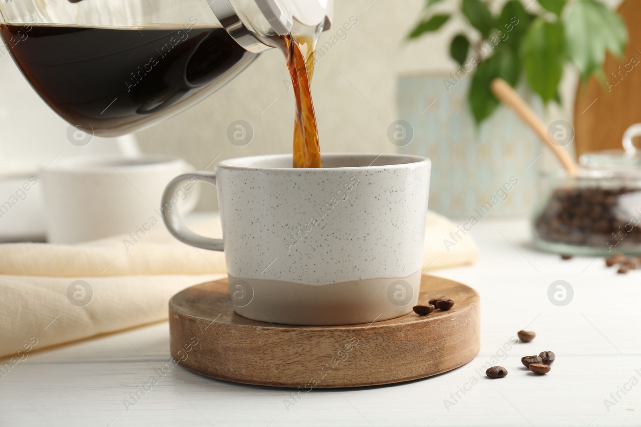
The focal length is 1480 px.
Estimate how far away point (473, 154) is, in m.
1.110
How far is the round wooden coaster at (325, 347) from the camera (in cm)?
62.0
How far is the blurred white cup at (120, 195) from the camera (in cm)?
86.5
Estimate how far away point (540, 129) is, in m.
1.038
